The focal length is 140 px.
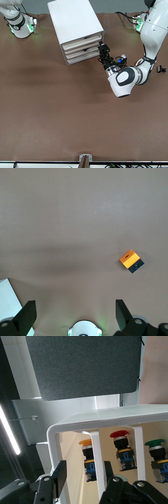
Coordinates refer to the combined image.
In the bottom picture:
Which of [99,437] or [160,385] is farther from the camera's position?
[160,385]

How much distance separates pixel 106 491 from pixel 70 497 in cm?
18.4

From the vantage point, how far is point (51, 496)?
0.089 metres

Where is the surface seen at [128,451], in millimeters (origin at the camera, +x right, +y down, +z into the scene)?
(87, 60, 255)

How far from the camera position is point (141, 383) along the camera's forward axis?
57.5cm

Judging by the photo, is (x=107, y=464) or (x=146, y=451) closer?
(x=107, y=464)

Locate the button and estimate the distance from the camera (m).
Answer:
(87, 458), 0.257 m

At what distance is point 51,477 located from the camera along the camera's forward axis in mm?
122

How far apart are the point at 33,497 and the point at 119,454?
0.614ft

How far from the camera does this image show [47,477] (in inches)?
4.72

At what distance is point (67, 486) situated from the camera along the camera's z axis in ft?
0.757

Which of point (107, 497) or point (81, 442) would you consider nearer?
point (107, 497)

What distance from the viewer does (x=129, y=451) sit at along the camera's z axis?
25.5 centimetres

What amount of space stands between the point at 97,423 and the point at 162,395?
12.71 inches

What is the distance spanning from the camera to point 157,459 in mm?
250

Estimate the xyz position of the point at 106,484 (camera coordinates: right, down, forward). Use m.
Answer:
(0.022, 0.062, 0.128)

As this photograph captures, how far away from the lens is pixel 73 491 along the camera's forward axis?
10.82 inches

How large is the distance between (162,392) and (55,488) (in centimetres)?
42.6
